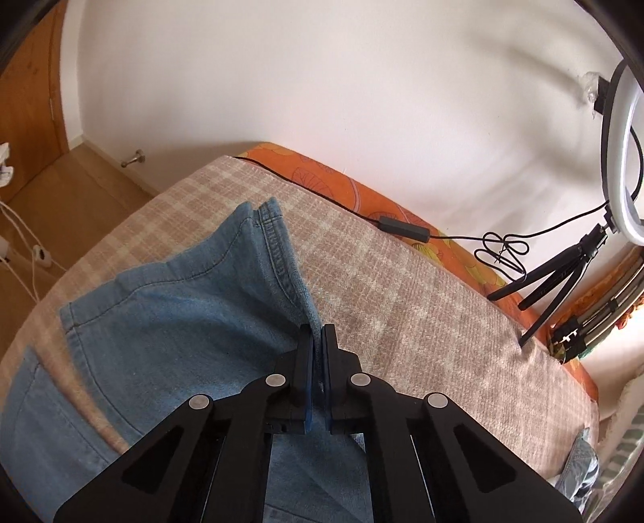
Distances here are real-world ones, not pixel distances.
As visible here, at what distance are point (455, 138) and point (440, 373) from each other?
26.1 cm

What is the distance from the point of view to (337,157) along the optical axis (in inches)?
13.36

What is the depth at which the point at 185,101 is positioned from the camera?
36.0cm

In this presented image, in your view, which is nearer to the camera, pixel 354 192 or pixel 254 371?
pixel 254 371

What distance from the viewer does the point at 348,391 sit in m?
0.073

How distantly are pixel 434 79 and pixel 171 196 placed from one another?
307 millimetres

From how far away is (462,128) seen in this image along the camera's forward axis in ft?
0.741

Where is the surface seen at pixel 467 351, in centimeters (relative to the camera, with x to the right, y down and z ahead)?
(13.5, 7.6, 18.6)

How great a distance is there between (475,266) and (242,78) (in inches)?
18.43

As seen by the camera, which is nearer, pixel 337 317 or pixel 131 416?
pixel 131 416

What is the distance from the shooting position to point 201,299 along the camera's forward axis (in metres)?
0.137

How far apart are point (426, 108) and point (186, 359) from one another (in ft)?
1.103

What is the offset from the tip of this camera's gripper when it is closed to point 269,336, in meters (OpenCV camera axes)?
(-0.029, 0.006, 0.010)

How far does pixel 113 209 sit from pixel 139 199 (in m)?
0.092

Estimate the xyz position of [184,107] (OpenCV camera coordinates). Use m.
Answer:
(-0.269, -0.322, 0.371)

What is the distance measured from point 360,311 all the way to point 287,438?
0.103 m

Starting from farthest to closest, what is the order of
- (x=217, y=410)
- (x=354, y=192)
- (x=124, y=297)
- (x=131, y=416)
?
1. (x=354, y=192)
2. (x=124, y=297)
3. (x=131, y=416)
4. (x=217, y=410)

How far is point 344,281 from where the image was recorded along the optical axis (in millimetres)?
195

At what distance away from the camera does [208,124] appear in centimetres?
38.3

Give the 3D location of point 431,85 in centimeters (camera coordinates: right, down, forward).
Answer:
(13.0, -21.0, 20.9)

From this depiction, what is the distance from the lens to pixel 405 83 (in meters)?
0.221

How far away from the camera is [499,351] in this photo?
193mm

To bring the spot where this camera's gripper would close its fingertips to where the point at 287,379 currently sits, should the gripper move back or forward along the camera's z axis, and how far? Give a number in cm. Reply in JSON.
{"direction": "back", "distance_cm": 5.5}

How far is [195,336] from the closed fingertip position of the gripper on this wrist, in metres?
0.073

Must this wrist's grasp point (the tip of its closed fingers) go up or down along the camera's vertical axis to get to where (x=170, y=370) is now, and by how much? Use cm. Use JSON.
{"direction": "down", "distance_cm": 2.4}

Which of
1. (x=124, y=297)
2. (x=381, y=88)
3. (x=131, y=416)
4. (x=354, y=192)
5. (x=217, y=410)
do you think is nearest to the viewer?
(x=217, y=410)

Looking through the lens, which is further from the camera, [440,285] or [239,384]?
[440,285]
